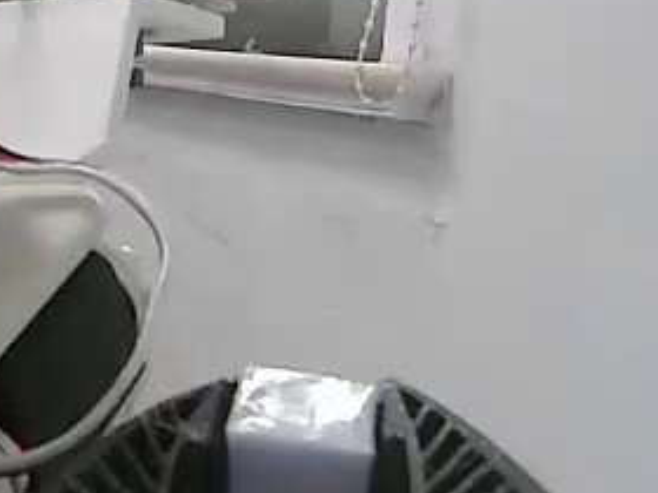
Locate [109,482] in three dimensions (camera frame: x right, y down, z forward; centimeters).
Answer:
(-2.1, 2.3, 10.6)

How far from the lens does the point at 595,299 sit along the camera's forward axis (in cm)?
57.1

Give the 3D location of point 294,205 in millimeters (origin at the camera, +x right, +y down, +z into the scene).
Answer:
(-25, -31, 783)

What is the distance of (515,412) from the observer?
61.7cm

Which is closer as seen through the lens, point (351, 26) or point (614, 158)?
point (614, 158)

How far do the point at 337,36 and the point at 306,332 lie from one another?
21.8 centimetres

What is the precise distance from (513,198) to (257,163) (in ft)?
0.873

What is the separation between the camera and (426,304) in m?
0.673

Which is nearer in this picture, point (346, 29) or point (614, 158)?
point (614, 158)

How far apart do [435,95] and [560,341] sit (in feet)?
0.583

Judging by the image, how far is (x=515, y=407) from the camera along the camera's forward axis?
2.023 ft

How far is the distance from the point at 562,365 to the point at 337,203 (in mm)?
221

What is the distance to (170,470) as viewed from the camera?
10.9 cm

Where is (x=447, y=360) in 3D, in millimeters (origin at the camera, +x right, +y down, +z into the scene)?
(74, 71, 660)

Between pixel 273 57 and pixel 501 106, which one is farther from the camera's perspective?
pixel 273 57

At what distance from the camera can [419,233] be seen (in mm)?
678

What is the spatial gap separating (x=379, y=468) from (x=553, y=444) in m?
0.500

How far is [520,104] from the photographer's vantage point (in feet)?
1.998

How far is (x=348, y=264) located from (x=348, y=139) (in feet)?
0.284

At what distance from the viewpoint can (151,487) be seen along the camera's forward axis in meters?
0.107

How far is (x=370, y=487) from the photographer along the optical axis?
0.120 metres
